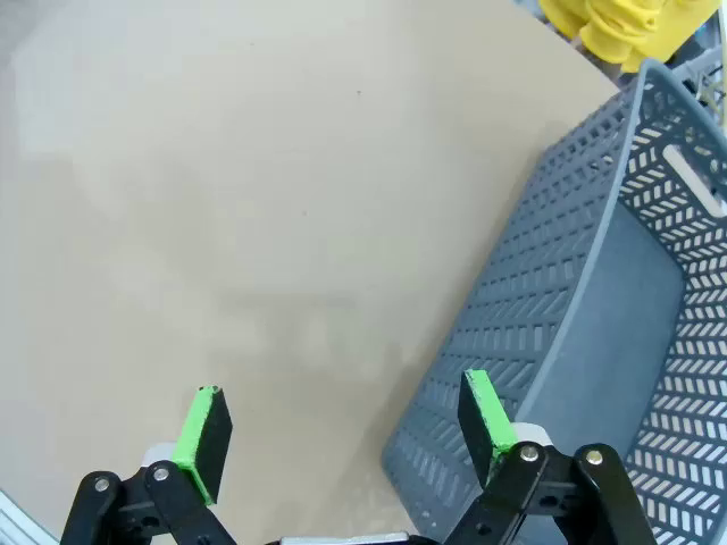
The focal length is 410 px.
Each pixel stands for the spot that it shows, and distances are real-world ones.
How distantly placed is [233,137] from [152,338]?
0.137 m

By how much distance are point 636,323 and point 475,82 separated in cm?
23.9

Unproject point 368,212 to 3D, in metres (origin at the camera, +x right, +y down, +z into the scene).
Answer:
(0.003, -0.045, 0.260)

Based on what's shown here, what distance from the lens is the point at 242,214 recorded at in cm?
24.5

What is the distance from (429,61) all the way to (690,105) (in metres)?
0.195

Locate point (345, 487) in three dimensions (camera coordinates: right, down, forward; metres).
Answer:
(-0.011, 0.128, 0.238)

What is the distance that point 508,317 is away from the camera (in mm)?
197

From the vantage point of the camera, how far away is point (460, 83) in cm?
28.7

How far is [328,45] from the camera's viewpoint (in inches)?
10.59

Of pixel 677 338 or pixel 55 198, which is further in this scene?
pixel 677 338

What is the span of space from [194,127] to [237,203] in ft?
0.207

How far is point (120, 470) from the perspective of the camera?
0.211 meters

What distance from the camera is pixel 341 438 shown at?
24.2 centimetres

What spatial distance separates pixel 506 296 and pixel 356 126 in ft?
0.489

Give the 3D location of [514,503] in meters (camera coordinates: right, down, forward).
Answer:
(0.032, 0.047, 0.076)

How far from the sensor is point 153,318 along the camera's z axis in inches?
8.94

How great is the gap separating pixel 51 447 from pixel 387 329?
0.242m

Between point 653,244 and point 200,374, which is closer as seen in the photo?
point 200,374

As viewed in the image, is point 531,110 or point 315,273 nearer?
point 315,273

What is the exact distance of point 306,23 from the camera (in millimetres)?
268

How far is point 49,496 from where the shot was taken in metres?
0.195
